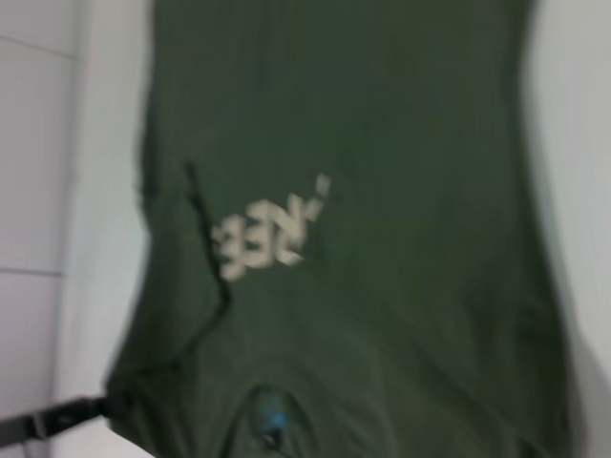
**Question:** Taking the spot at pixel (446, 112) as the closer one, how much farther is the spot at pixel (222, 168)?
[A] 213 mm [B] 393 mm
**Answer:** A

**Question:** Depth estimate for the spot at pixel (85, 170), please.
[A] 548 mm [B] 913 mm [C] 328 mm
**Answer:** B

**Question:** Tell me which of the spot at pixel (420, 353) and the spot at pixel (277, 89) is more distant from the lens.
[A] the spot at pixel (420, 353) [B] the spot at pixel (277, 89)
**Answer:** B

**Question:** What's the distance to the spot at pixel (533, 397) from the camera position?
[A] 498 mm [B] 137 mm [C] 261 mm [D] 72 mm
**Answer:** C

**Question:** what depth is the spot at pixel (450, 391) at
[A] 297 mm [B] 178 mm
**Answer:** A

